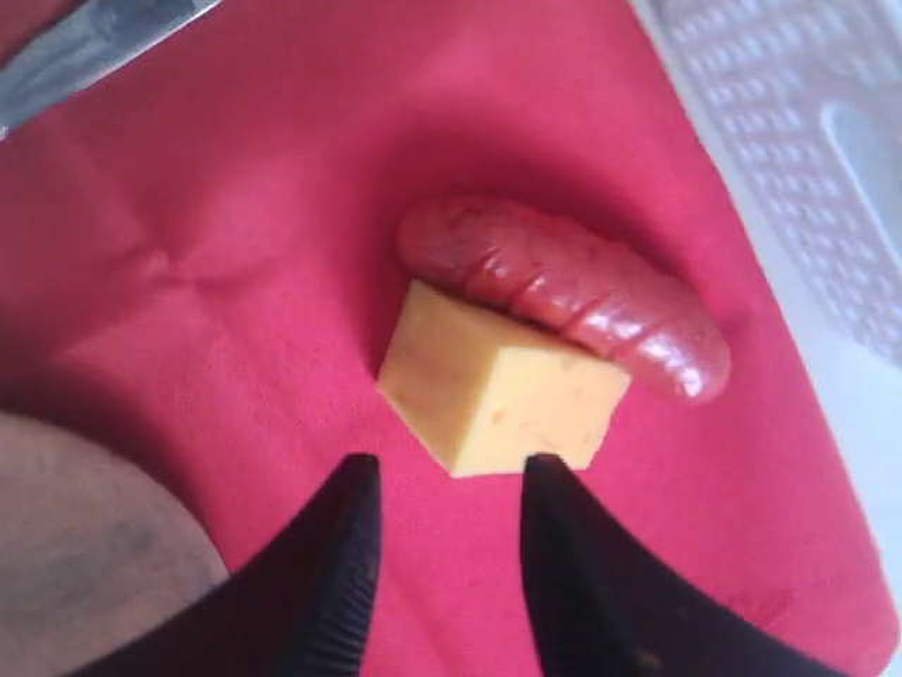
Of the sausage and the cheese wedge, the one you would call bigger is the sausage.
The distance from the camera to the red cloth is 0.179 m.
Width-wise, the cheese wedge comes in at 0.038 m.
